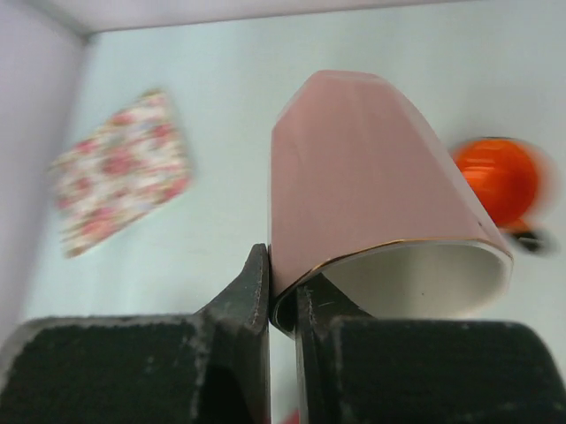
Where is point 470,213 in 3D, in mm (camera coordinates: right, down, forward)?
(56, 0, 105)

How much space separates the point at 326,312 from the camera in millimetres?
80

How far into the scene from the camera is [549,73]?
0.392 metres

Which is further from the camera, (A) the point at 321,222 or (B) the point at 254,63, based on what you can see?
(B) the point at 254,63

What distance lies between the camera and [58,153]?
759 millimetres

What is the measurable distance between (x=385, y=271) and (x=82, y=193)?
0.668 m

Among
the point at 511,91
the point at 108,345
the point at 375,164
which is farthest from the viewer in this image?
the point at 511,91

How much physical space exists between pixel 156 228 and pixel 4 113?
15.54 inches

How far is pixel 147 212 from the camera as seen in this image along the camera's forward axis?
590 millimetres

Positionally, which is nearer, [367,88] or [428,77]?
[367,88]

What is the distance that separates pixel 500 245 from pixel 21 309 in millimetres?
927

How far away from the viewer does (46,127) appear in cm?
72.5

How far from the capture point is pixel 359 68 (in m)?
0.482

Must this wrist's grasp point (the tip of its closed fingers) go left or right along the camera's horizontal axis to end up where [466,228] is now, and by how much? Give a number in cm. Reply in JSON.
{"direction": "right", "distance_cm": 5.3}

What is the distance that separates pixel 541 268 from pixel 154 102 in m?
0.629

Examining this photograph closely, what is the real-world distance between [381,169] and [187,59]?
596 millimetres

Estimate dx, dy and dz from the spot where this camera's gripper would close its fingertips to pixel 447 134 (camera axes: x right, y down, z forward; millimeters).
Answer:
(199, -115, 275)

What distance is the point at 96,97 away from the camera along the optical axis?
2.262ft

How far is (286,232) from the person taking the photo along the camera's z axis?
0.118 metres

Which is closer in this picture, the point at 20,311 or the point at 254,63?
the point at 254,63

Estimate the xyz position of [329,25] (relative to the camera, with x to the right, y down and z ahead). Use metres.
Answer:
(0.063, -0.282, 0.512)

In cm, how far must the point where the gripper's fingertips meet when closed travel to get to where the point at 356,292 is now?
4.0

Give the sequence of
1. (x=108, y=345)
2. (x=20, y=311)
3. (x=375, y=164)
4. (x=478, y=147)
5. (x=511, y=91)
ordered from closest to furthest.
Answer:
1. (x=108, y=345)
2. (x=375, y=164)
3. (x=478, y=147)
4. (x=511, y=91)
5. (x=20, y=311)

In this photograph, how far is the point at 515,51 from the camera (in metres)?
0.410

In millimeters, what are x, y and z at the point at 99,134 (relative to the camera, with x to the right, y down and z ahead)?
(-364, -155, 666)

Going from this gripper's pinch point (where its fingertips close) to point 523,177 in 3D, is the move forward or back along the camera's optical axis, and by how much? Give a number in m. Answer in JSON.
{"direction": "forward", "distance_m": 0.187}

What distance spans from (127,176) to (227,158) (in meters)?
0.209
